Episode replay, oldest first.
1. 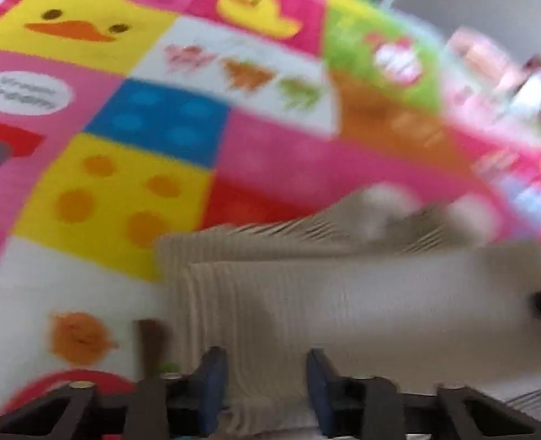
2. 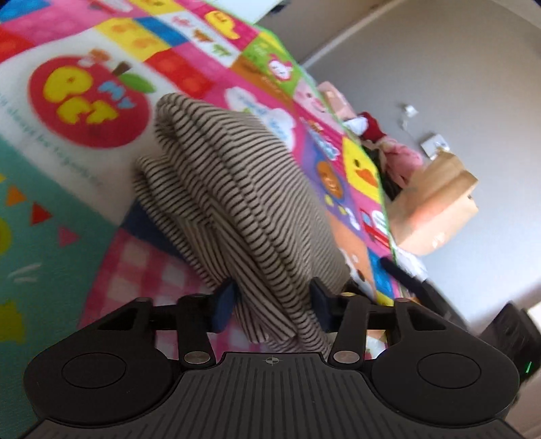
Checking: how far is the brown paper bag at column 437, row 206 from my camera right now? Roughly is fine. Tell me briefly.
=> Roughly 64 centimetres from the viewpoint.
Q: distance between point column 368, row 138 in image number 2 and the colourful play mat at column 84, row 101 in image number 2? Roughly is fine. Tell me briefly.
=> It's about 128 centimetres.
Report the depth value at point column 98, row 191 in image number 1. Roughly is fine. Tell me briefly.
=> It's about 23 centimetres away.
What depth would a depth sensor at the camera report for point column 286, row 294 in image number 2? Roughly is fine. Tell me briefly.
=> Looks like 12 centimetres.
